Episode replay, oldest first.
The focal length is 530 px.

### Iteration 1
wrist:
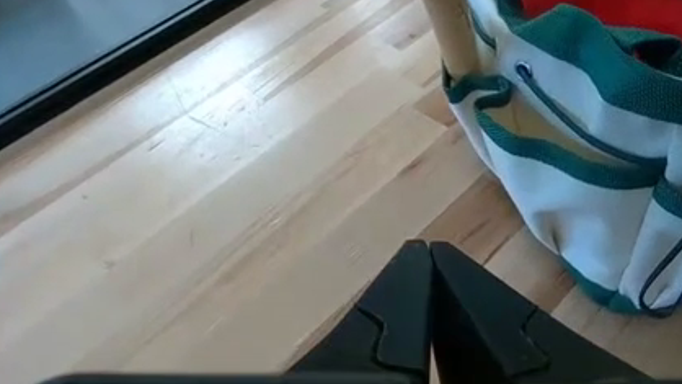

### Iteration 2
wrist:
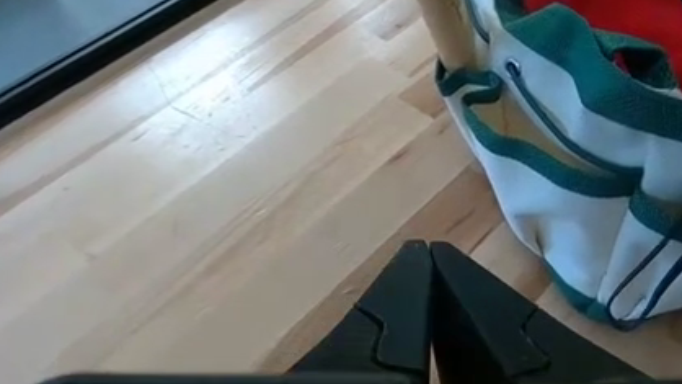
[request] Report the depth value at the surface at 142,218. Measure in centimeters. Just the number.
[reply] 36.6
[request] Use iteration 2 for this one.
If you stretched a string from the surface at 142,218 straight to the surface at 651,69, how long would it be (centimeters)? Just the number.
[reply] 31.4
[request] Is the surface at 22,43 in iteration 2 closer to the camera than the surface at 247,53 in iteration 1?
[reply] No.
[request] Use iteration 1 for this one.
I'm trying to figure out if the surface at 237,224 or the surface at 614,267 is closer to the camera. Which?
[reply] surface at 614,267
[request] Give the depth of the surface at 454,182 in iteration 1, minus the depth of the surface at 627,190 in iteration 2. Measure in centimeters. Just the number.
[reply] 15.4
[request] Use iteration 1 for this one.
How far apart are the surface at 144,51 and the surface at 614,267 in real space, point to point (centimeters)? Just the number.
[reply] 43.3
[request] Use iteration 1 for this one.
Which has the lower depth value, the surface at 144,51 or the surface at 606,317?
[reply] surface at 606,317
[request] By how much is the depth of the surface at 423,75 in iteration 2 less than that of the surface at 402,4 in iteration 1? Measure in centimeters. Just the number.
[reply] 8.0
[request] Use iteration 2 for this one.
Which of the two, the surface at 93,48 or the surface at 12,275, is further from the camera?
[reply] surface at 93,48
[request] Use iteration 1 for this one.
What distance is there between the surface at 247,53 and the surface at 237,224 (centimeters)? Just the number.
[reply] 19.0
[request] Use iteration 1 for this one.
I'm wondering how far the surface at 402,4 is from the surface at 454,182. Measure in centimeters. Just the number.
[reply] 22.0
